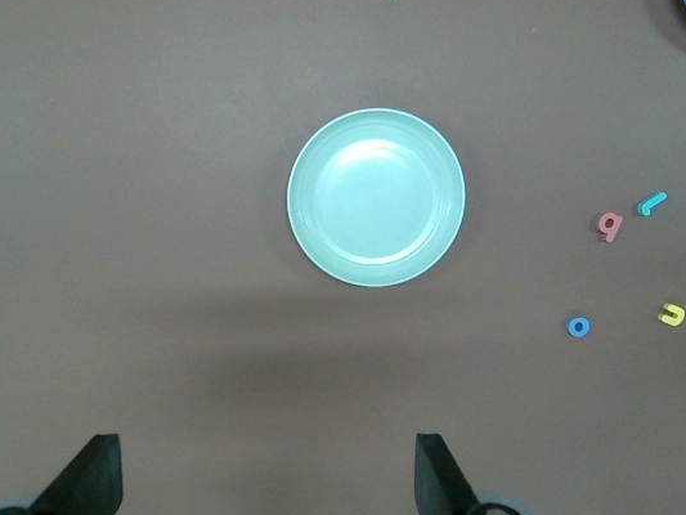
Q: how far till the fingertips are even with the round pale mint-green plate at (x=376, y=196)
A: 41.8 cm.
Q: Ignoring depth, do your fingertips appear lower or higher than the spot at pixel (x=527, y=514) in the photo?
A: Higher.
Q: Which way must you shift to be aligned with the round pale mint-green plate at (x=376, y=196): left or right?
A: Right.
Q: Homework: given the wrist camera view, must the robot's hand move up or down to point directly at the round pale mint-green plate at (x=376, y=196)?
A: Up.
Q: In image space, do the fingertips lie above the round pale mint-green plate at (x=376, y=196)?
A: No.
